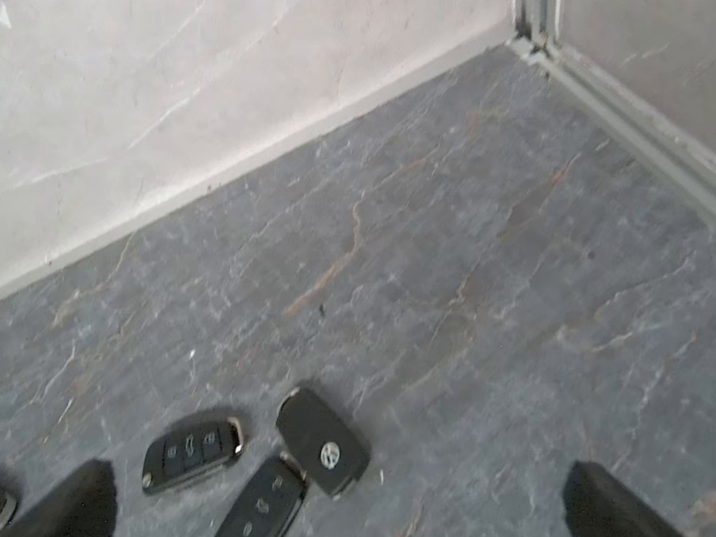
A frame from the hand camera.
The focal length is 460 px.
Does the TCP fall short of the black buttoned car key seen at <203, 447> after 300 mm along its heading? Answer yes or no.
no
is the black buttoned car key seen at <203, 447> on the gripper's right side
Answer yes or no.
no
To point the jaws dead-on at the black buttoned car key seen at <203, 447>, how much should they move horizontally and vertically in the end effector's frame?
left 95 mm, then down 173 mm
